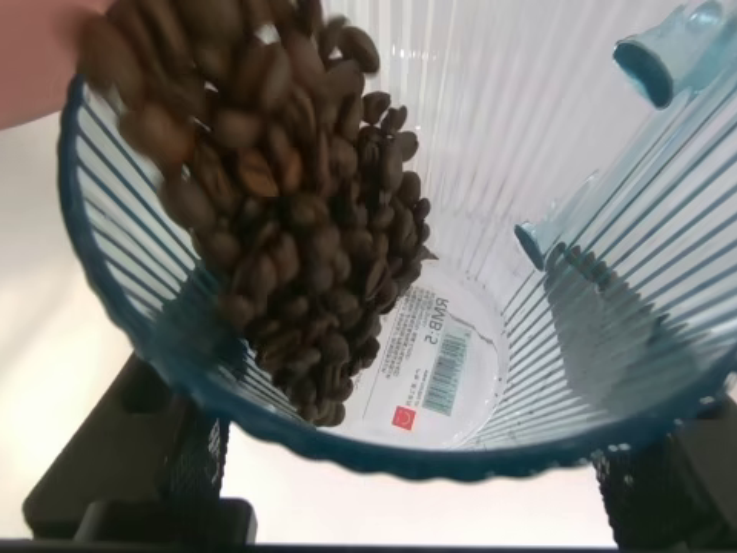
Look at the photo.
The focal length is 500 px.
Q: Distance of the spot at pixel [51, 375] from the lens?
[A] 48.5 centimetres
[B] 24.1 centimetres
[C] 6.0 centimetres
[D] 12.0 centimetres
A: B
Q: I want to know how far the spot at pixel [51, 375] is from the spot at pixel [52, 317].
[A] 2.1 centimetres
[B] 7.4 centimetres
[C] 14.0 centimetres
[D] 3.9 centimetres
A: D
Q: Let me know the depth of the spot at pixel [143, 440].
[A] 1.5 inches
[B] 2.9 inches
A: B
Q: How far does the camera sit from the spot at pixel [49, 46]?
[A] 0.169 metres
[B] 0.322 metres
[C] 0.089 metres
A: C
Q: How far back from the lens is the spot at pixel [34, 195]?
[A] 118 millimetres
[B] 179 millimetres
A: B
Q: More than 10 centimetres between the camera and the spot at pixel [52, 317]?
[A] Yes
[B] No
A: A
